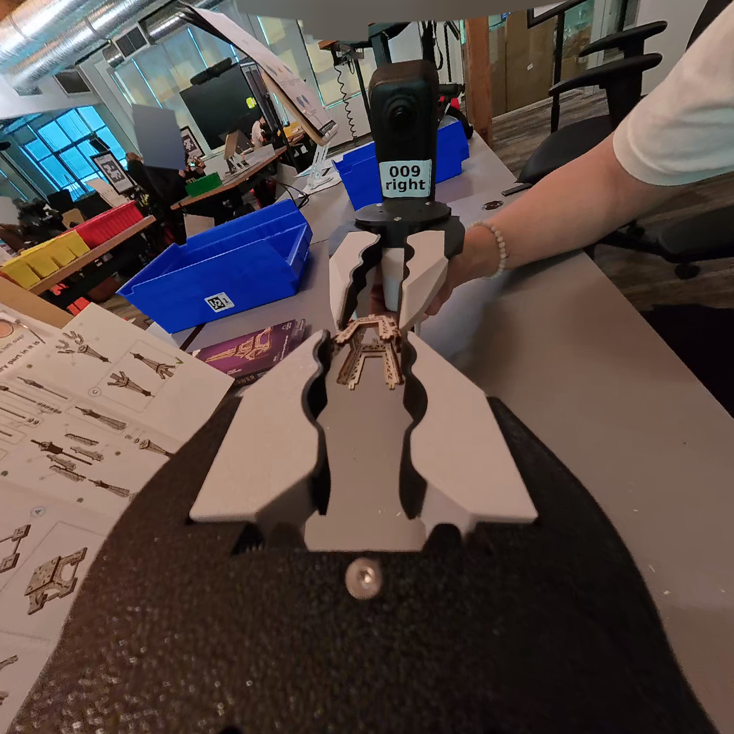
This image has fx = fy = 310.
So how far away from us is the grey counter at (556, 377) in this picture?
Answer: 24.9 centimeters
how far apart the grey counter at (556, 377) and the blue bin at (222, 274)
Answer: 47.4 centimeters
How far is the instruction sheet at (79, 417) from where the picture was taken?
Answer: 28.5 centimeters
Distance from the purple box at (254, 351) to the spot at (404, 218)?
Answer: 25.7 centimeters
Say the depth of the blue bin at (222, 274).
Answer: 48.5 centimeters
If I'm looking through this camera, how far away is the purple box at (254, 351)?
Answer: 39.6 centimeters
